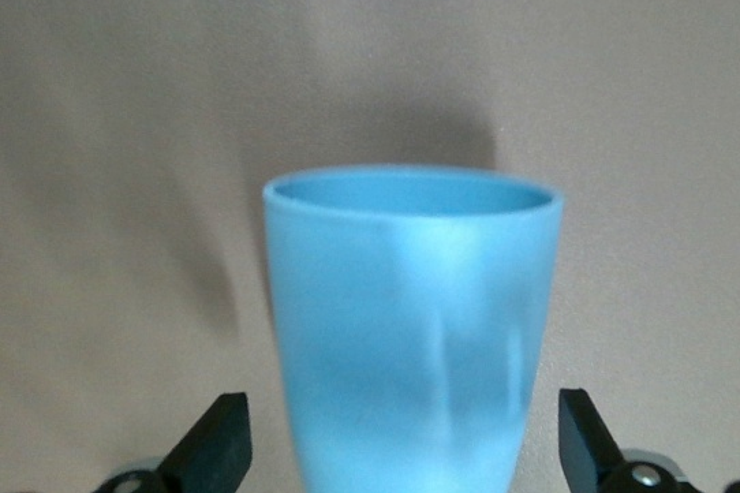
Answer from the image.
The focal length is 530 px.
Input: The gripper should point straight at the light-blue cup. How far must it move in each in-plane direction? Round it.
Output: Right 0 centimeters and up 5 centimeters
Input: Estimate the camera's range to the light-blue cup. Round it.
Output: About 12 centimeters
